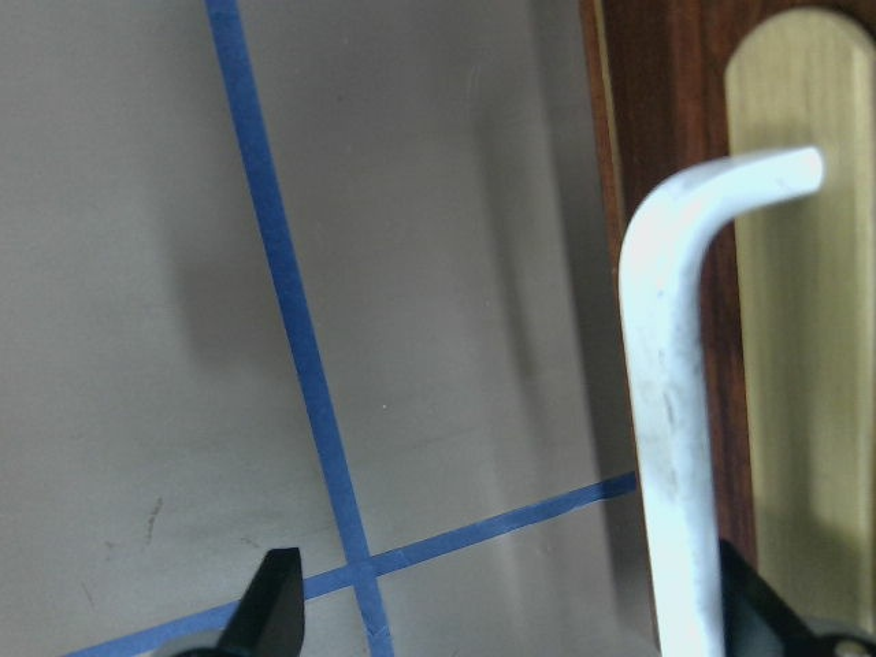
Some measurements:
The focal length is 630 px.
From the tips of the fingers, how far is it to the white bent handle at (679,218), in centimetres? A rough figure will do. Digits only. 9
